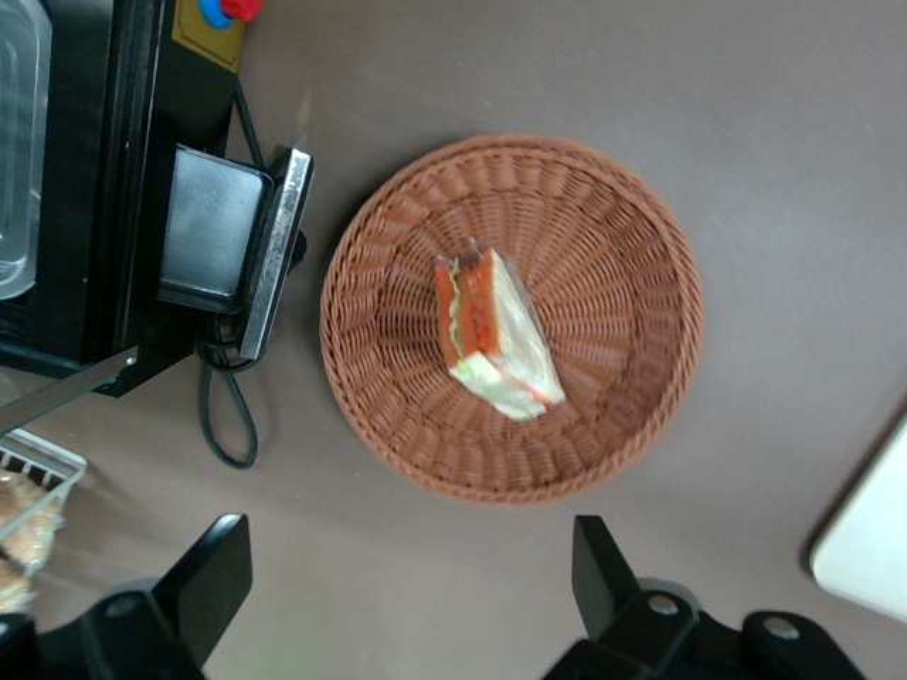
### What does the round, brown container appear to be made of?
Woven wicker or a wicker-like material

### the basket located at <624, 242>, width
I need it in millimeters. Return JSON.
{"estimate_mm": 289}

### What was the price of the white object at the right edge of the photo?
The price of the white object cannot be determined from the photo.

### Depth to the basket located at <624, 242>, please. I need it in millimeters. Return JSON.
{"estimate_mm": 434}

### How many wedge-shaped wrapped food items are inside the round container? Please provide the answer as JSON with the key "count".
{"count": 1}

